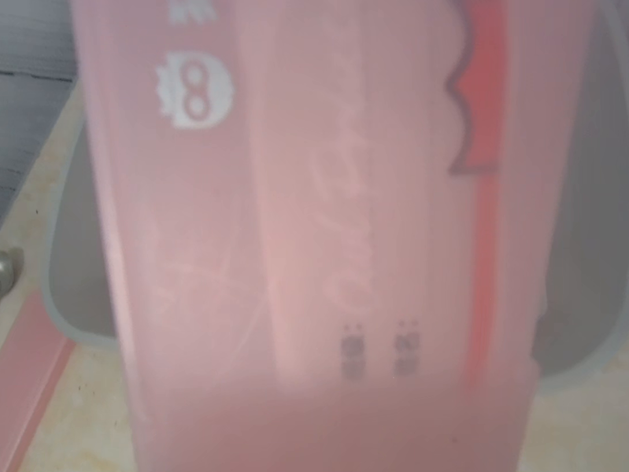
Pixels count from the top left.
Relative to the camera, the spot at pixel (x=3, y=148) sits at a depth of 53.8 cm.
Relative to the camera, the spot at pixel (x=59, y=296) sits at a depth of 32.9 cm.
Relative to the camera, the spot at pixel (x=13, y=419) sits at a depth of 37.5 cm.
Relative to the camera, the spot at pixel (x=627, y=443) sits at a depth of 27.0 cm.
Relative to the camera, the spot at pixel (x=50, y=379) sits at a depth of 38.5 cm.
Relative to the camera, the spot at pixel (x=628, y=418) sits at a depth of 27.6 cm.
